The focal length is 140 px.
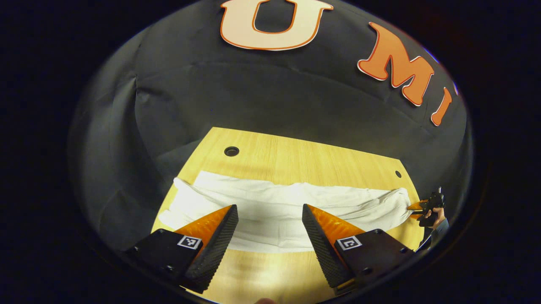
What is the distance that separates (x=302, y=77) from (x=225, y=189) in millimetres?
450

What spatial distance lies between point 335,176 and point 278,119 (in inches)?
13.18

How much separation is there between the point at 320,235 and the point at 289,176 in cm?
35.0

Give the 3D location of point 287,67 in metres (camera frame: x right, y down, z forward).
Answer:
(0.052, -0.300, 0.332)

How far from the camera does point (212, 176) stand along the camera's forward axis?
0.40m

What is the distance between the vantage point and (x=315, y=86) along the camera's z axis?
37.0 centimetres

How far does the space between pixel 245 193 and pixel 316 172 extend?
0.850ft

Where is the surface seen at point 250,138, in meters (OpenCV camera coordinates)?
(-0.088, -0.080, 0.583)

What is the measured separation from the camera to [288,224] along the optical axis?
0.941ft

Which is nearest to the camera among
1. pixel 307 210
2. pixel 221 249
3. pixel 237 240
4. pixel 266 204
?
pixel 221 249

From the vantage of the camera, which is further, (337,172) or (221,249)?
(337,172)

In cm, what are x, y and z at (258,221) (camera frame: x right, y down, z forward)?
(-3.0, 19.0, 29.6)

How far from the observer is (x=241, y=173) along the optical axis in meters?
0.42

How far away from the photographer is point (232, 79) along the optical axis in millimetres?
389

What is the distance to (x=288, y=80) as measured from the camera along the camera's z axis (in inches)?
14.59

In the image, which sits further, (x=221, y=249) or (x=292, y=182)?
(x=292, y=182)

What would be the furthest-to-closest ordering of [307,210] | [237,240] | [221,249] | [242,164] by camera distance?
[242,164]
[237,240]
[307,210]
[221,249]

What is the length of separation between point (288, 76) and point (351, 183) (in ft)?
1.56

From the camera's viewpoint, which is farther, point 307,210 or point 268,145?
point 268,145

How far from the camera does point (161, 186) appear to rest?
39.5 cm

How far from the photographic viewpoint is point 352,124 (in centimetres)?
46.3

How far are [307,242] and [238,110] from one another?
558 mm

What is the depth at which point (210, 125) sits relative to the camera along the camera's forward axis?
576 millimetres
